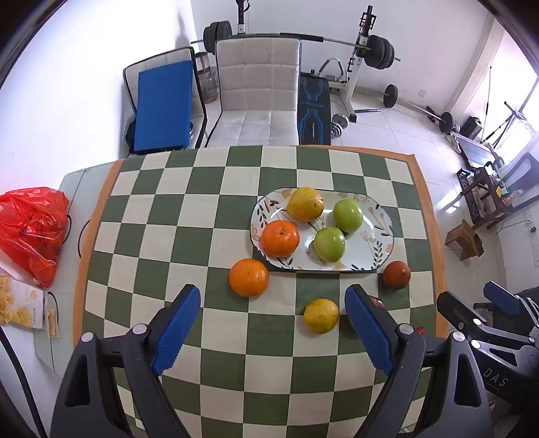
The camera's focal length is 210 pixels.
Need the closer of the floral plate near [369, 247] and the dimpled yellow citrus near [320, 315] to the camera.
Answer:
dimpled yellow citrus
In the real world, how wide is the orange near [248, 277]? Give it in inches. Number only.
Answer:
2.4
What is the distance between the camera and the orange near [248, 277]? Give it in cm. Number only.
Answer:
30.0
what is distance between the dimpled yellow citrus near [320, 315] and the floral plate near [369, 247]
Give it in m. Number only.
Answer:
0.167
